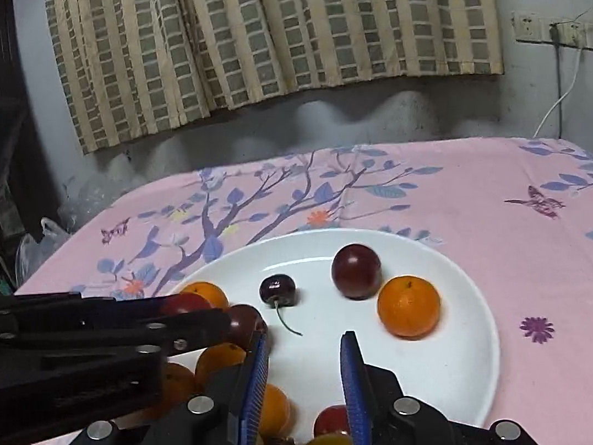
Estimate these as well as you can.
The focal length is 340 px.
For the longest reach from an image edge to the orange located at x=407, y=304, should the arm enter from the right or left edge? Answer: left
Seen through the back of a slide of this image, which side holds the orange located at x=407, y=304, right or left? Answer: left
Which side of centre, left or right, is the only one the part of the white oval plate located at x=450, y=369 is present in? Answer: right
